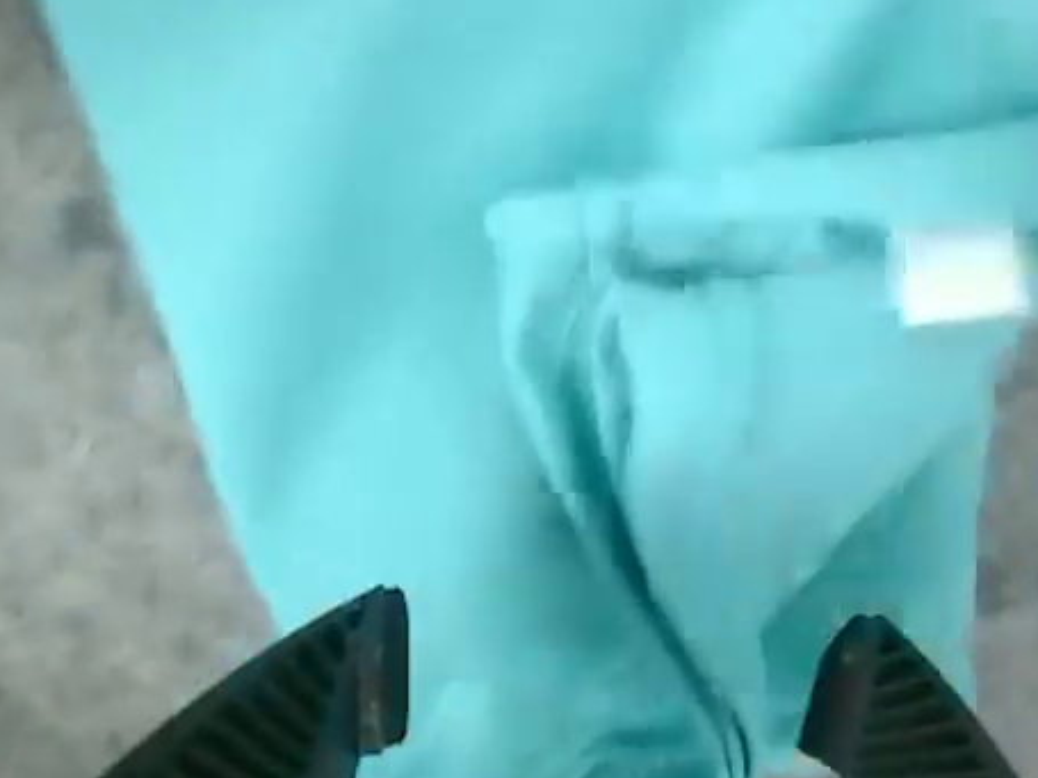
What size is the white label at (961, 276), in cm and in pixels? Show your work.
Physical size: about 2.1 cm
Edge pixels: (890, 279), (1025, 275)
Apparent size = sqrt((1025 - 890)^2 + (279 - 275)^2) = 135 px
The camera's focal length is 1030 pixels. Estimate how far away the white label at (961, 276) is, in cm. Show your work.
Distance from the camera = focal length * physical size / apparent size = 1030 * 2.1 / 135 = 16.0 cm
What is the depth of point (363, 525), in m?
0.183
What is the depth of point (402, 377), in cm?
17.3
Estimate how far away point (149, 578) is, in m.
0.193
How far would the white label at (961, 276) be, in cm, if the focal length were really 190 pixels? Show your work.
Distance from the camera = focal length * physical size / apparent size = 190 * 2.1 / 135 = 3.0 cm
